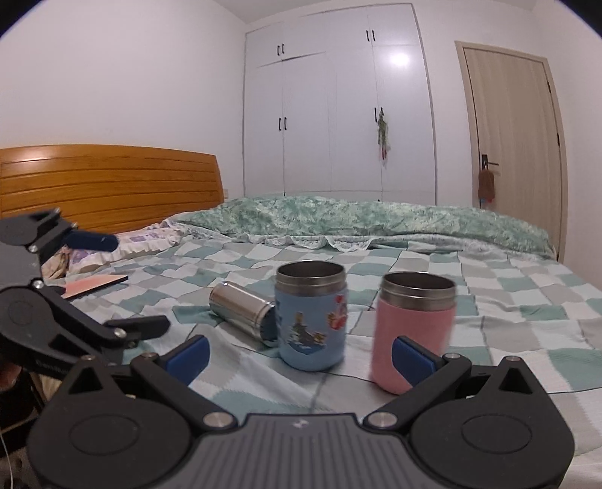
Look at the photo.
Seen from the camera, is the motion right or left when the hand shifts sideways from where the steel cup @ 240,310 is to where the pink cup @ 414,323 is?
Right
Sweeping the steel cup @ 240,310 farther from the pink cup @ 414,323: fingers go on which side of the steel cup @ 240,310, left or right, in the camera view?
Right
Would it be a mistake to say the pink cup @ 414,323 is farther from the camera than the steel cup @ 240,310?
Yes
